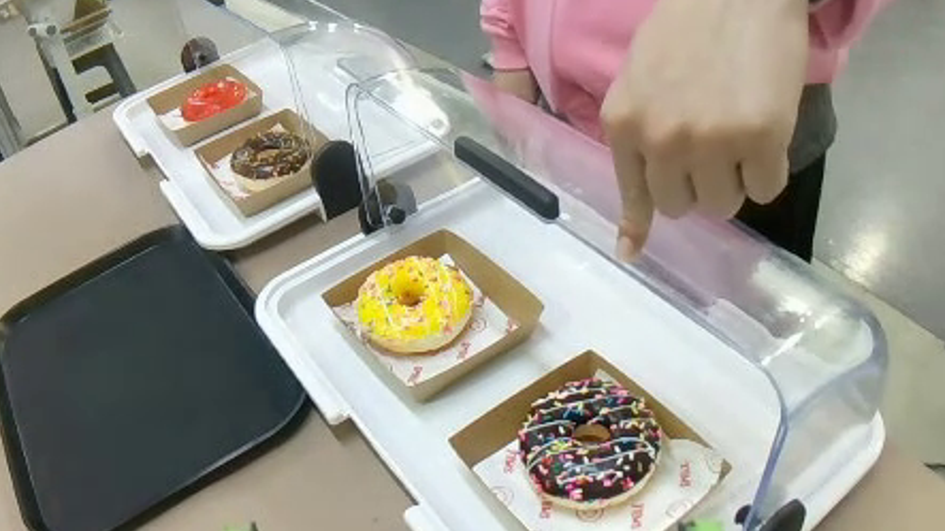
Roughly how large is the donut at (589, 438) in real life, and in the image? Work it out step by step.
True span ≈ 9.1 cm
Opposite edges: (529, 478), (651, 412)
Apparent span = sqrt((651 - 529)^2 + (478 - 412)^2) = 139 px
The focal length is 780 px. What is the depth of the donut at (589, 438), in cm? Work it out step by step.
Distance = focal length * true span / apparent span = 780 * 9.1 / 139 = 51.1 cm
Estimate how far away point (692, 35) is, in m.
0.307
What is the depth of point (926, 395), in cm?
138.0
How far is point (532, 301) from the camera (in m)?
0.589
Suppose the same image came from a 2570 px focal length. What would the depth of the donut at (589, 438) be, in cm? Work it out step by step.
Distance = focal length * true span / apparent span = 2570 * 9.1 / 139 = 168.3 cm
